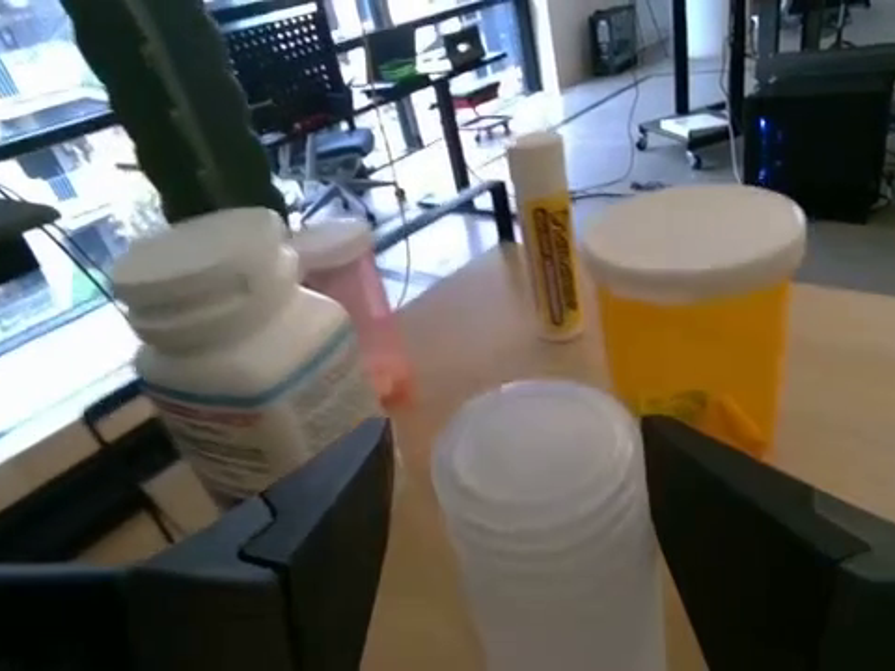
Prompt: Does dragging the orange jar at 694,317 leftward take it away from the middle of the image?
Response: No

Prompt: If this photo were converted to a disparity image with closer points shown lighter, which would be darker, the slim yellow tube at 545,232 or the orange jar at 694,317?
Response: The slim yellow tube

Prompt: If the image is covered over from the bottom upward, is the broad white bottle at 243,355 hidden before the slim yellow tube at 545,232?
Response: Yes

Prompt: Using pixel coordinates with the origin at the top-left corner, does the orange jar at 694,317 have a smaller x value than the broad white bottle at 243,355?
Response: No

Prompt: Suppose a radar at the camera lens pinged once. Would the echo off the orange jar at 694,317 arrive before the echo off the slim yellow tube at 545,232?
Response: Yes

Prompt: Sweeping the broad white bottle at 243,355 farther from the slim yellow tube at 545,232: fingers go on which side of the broad white bottle at 243,355, right or left, in the camera view?
Response: Right

